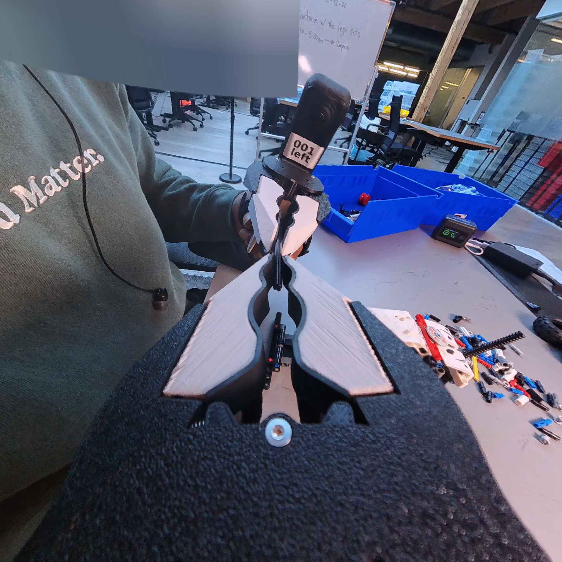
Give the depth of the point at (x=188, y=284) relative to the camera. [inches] 25.2
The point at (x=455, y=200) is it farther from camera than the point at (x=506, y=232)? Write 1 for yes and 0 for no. 0
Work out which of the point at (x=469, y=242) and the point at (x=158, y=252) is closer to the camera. point at (x=158, y=252)
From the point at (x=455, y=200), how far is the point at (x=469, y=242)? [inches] 4.7
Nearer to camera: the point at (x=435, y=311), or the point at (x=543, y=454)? point at (x=543, y=454)
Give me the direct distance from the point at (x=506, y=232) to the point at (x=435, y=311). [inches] 139.0
